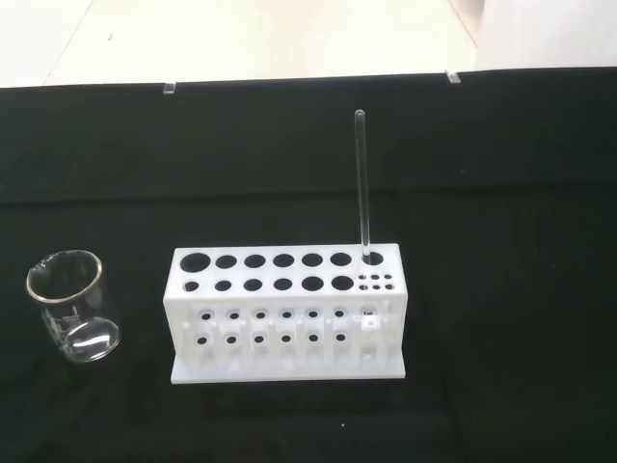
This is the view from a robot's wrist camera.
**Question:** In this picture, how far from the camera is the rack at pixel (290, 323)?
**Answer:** That's 22.4 in.

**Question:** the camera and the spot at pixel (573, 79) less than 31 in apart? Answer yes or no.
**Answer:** No

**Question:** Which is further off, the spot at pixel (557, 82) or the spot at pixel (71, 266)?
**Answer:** The spot at pixel (557, 82) is farther.

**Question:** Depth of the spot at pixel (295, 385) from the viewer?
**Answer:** It's roughly 22.8 in from the lens.

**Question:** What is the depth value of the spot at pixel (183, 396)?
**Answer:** It's roughly 22.5 in from the lens.

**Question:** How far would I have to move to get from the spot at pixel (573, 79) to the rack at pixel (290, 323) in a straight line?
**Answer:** approx 30.0 in

